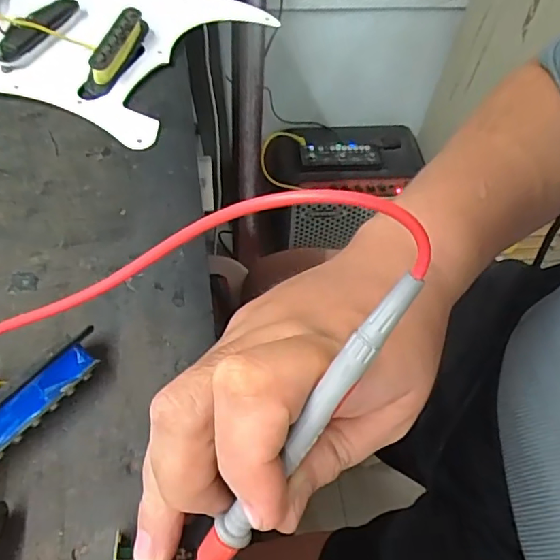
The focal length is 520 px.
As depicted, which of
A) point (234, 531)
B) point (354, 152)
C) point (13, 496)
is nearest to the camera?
point (234, 531)

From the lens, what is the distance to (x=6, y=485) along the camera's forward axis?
8.32 inches

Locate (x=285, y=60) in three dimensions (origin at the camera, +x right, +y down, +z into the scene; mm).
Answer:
(9, -402, 970)

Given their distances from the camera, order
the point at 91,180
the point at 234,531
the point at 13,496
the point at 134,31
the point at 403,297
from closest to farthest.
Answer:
the point at 403,297 < the point at 234,531 < the point at 13,496 < the point at 91,180 < the point at 134,31

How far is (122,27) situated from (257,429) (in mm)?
318

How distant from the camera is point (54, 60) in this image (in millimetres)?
350

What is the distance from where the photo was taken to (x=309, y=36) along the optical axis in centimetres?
95.0

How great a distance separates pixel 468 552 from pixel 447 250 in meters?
0.240

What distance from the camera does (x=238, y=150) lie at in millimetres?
947

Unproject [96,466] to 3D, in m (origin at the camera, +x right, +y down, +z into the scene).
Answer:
(-0.079, 0.081, 0.219)

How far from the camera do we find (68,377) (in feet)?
0.746

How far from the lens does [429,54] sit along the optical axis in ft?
3.419

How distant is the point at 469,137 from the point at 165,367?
240 millimetres

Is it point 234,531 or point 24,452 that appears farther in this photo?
point 24,452

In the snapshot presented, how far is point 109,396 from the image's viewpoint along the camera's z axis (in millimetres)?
237

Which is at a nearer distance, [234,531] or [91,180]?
[234,531]

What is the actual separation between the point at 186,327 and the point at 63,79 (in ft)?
0.675

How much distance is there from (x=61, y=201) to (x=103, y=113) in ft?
0.252

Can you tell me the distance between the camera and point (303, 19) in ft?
3.048

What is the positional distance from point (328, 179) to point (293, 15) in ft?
0.988

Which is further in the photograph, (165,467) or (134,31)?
(134,31)

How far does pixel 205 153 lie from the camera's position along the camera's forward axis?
942 millimetres

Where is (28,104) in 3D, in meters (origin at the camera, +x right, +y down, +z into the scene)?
(-0.167, -0.116, 0.343)
